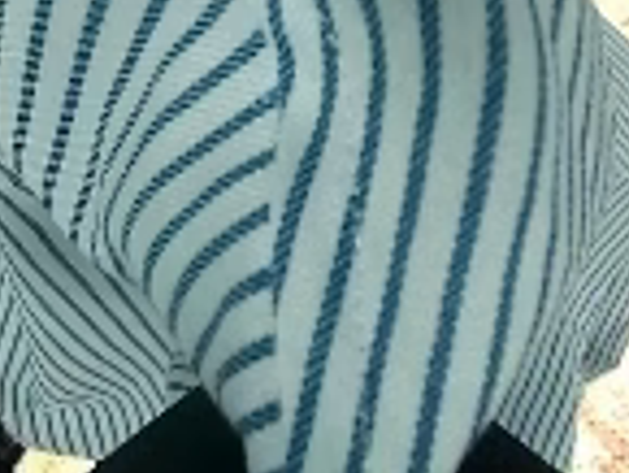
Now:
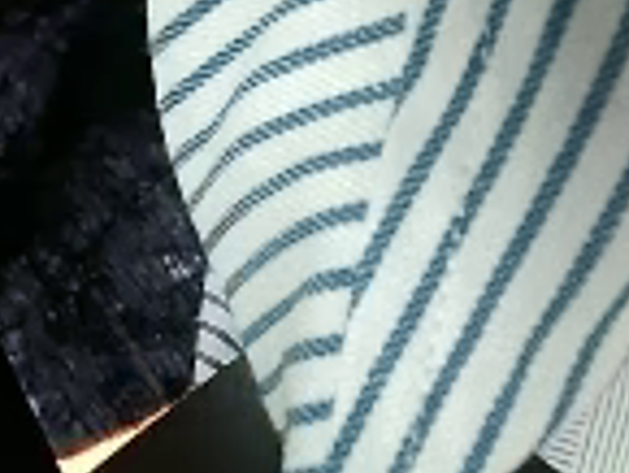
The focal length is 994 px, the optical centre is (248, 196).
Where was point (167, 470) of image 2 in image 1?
on the gripper
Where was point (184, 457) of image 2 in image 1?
on the gripper
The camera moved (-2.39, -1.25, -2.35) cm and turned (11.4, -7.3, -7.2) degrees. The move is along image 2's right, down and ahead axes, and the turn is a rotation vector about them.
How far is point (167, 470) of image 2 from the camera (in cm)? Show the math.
Same point in image 1: it moves with the camera, so can't triangulate
Depth ≈ 10.8 cm
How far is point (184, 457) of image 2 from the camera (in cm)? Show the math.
Same point in image 1: it moves with the camera, so can't triangulate
Depth ≈ 11.1 cm
